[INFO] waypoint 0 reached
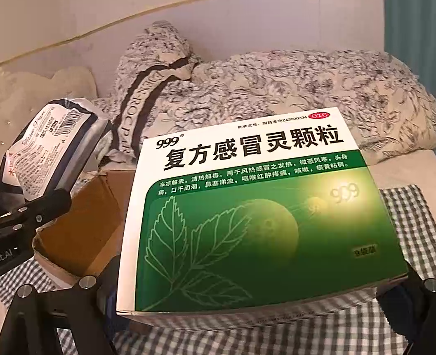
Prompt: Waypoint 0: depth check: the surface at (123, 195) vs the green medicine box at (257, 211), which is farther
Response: The surface at (123, 195).

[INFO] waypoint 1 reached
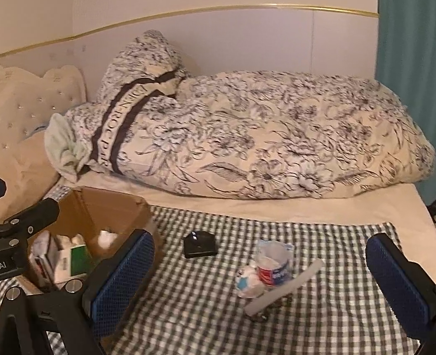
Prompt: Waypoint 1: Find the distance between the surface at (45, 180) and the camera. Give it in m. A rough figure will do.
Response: 0.79 meters.

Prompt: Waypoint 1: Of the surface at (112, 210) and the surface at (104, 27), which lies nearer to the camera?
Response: The surface at (112, 210).

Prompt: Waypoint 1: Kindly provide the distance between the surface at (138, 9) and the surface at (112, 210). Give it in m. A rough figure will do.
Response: 1.36 meters.

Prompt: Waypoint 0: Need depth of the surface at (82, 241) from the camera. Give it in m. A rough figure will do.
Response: 0.50 meters.

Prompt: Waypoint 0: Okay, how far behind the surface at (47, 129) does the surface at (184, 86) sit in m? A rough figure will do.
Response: 0.61 meters.

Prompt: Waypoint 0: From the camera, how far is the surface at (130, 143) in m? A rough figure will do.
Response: 0.77 meters.

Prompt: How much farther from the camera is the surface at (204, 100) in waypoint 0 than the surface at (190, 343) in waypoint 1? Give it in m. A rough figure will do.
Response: 0.38 meters.

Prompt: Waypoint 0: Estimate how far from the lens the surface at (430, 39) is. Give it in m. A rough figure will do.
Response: 0.83 meters.

